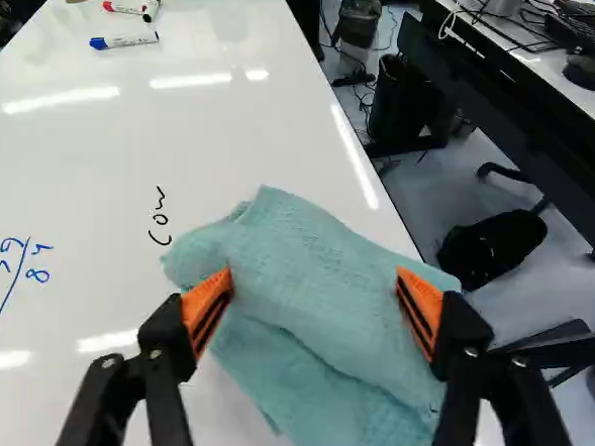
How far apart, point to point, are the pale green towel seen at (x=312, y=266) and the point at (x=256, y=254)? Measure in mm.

About 43 mm.

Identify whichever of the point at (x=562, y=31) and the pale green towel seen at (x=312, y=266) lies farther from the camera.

The point at (x=562, y=31), by depth.

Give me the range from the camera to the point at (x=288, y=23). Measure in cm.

Somewhere near 51.0 cm.

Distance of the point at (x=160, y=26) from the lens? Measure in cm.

Roughly 50.7 cm from the viewpoint.

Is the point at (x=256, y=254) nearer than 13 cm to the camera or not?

No

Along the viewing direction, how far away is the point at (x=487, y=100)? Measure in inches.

I'd estimate 21.2 in.

